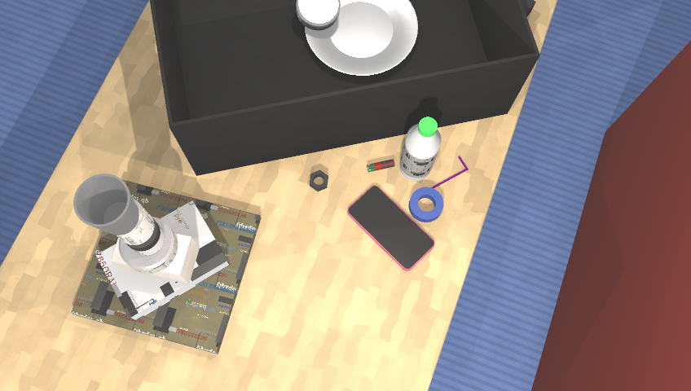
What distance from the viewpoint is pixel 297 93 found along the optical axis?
1.31 metres

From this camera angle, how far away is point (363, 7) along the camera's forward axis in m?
1.36

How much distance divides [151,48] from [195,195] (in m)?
0.32

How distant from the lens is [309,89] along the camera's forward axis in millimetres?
1310

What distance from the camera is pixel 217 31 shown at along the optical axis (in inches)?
53.05

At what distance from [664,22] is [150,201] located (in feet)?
5.53

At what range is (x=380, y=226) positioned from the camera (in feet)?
4.00

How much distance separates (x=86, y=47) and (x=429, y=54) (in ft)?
3.87

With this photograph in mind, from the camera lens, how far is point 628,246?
1406 millimetres

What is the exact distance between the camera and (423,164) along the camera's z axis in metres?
1.18

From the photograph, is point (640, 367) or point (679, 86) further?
point (679, 86)

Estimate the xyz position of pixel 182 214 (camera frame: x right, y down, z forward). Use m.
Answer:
(-0.281, 0.033, 1.170)

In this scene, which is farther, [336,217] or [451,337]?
[451,337]

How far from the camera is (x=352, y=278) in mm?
1198

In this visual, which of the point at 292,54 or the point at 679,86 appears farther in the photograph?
the point at 679,86

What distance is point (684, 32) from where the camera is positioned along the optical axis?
6.830 ft

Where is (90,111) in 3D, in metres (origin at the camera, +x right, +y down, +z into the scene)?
(-0.484, -0.160, 1.292)

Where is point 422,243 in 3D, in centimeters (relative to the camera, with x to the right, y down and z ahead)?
(13.7, 8.5, 121.2)

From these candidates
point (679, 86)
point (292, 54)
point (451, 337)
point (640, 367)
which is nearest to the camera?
point (640, 367)

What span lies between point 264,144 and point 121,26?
1106 mm

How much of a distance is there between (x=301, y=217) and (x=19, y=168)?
108.3 centimetres

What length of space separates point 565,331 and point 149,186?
1.03 meters

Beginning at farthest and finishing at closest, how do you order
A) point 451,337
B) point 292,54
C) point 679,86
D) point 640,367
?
1. point 451,337
2. point 679,86
3. point 292,54
4. point 640,367
